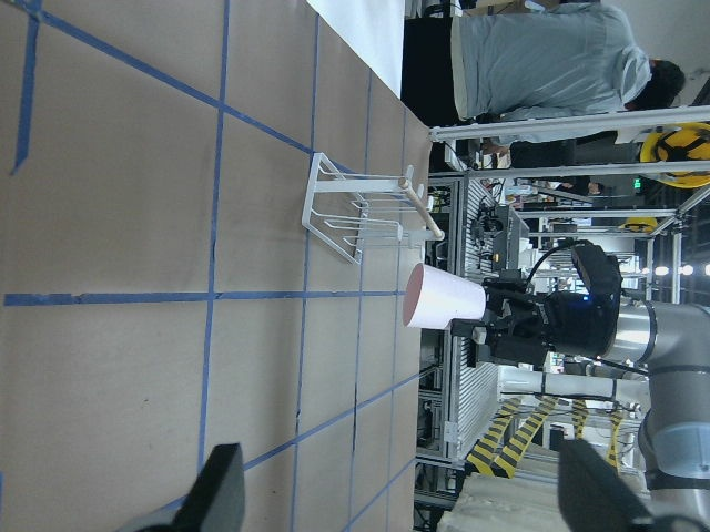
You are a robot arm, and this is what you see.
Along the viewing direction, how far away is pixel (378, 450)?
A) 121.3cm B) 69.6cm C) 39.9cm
A
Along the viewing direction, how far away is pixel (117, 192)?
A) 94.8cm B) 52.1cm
B
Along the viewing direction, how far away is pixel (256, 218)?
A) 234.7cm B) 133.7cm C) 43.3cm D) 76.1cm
D
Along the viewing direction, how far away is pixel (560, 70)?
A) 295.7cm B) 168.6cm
B
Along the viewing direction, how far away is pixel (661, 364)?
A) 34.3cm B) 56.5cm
B
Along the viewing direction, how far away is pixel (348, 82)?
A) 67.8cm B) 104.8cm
B
